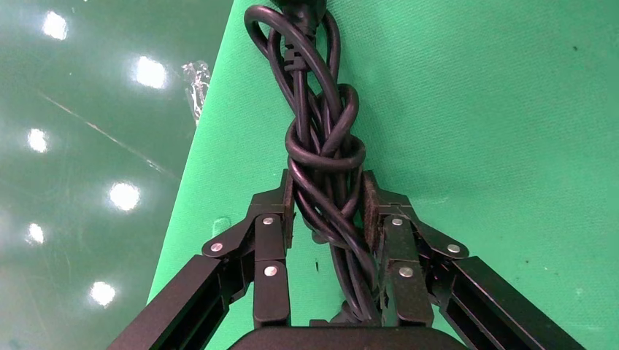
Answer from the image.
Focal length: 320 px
How far away from the viewer does point (193, 106) sit?
212 mm

Can you tell how far point (473, 150) is from the camera?
149 mm

Estimate how far from the lens point (175, 285) is.
91 mm

What's the camera's distance to point (25, 144)?
305 mm

